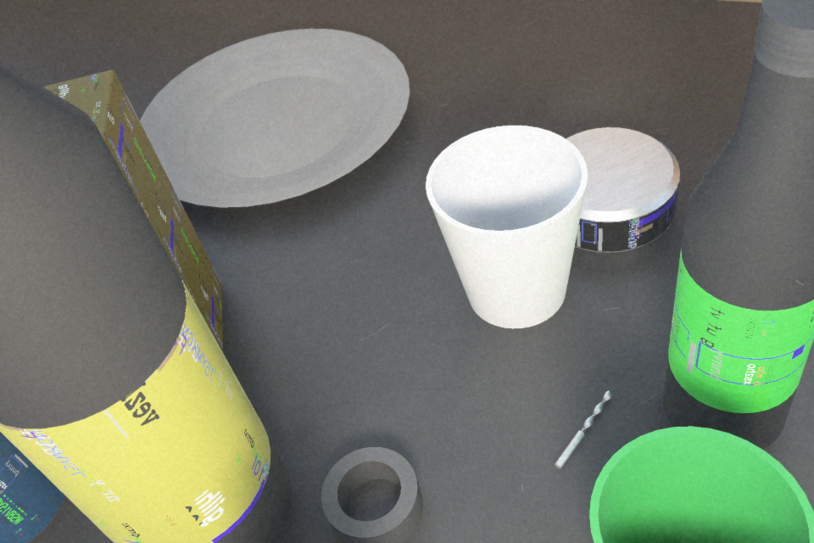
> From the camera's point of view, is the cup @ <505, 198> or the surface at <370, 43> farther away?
the surface at <370, 43>
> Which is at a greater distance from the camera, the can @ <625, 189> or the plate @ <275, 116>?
the plate
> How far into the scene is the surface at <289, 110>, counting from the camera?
65.2cm
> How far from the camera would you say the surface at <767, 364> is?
34.8cm
